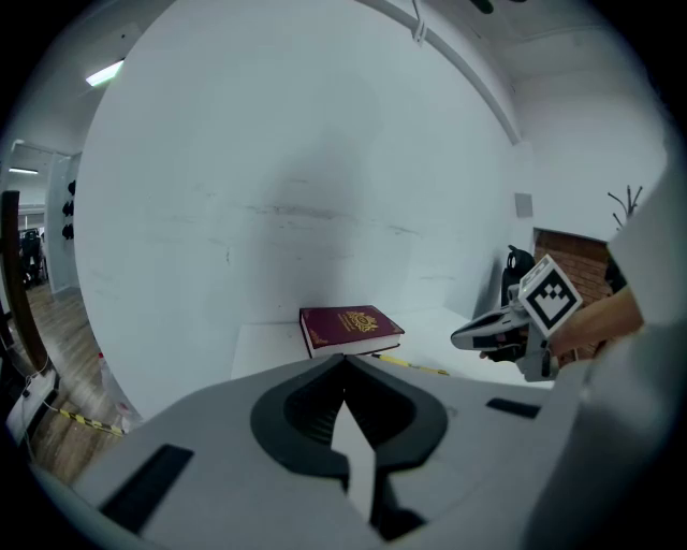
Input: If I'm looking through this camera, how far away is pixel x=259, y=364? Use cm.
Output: 26.3cm
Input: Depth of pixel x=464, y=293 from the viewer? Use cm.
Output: 75.9cm
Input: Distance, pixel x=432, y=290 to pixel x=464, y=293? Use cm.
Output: 32.4cm
